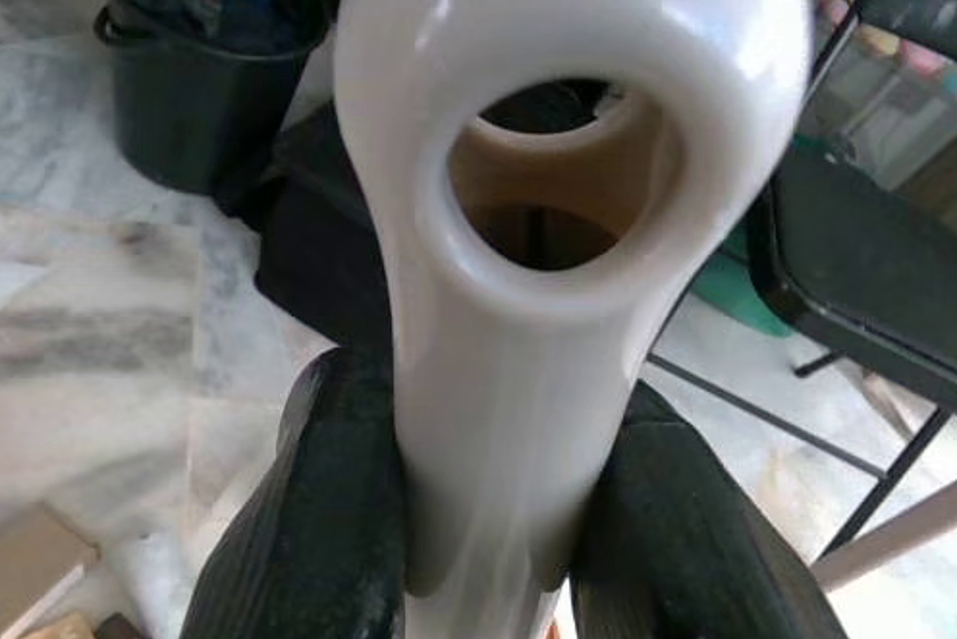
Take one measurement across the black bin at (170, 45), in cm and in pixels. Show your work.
Real size ~ 24.4 cm
Edges: (101, 14), (290, 100)
Size in the image = sqrt((290 - 101)**2 + (100 - 14)**2) = 208 px
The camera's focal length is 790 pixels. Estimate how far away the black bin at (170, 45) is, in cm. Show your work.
Depth = focal length * real size / size in the image = 790 * 24.4 / 208 = 92.7 cm
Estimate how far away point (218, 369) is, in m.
0.962
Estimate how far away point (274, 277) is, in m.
1.020
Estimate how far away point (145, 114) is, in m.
0.997
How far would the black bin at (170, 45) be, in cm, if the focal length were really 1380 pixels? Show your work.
Depth = focal length * real size / size in the image = 1380 * 24.4 / 208 = 161.9 cm
